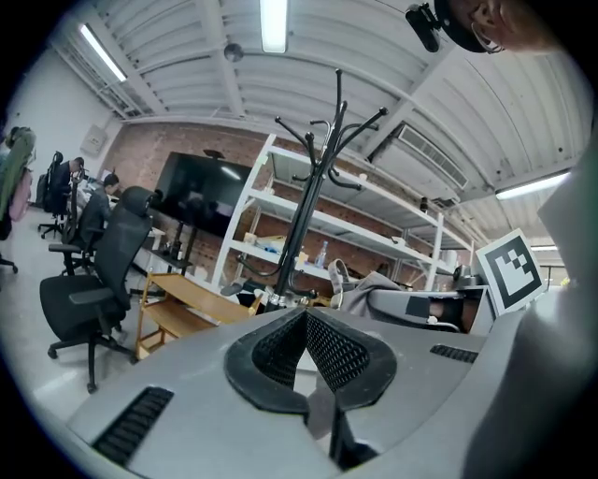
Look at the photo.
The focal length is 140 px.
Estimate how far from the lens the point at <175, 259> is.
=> 111 centimeters.
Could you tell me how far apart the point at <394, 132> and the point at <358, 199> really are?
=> 98 centimeters.
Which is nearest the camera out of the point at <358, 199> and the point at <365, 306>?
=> The point at <365, 306>.
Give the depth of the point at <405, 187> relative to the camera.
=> 174 centimeters.
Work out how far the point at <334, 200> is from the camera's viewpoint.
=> 171 centimeters.
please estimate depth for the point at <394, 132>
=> 127 centimeters.
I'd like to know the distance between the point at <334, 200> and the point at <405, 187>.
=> 113 centimeters.
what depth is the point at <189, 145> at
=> 157 centimeters.
